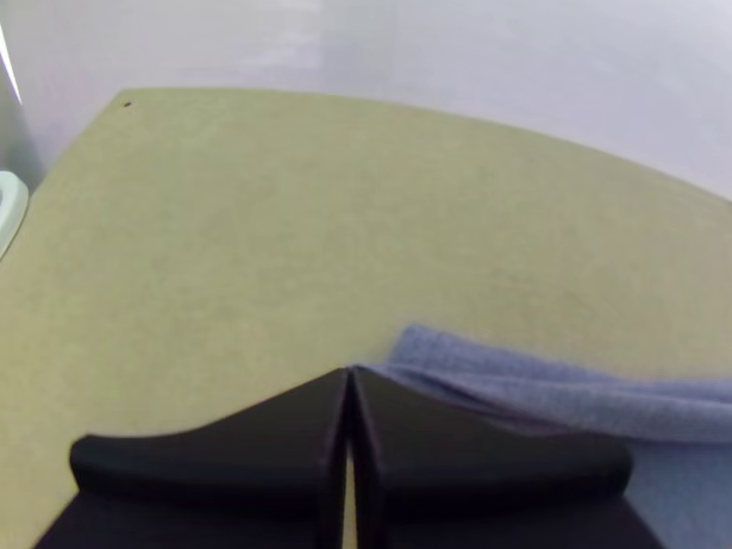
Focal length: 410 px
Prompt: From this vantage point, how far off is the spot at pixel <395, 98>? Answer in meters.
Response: 0.407 m

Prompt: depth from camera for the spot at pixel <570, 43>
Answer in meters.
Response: 0.318 m

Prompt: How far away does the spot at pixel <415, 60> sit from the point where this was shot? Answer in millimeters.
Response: 370 mm

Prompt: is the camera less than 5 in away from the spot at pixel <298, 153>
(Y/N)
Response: N

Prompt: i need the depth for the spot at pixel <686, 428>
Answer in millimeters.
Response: 150 mm

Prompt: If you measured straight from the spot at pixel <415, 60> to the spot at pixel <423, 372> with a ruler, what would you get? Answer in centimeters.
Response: 32.7 cm

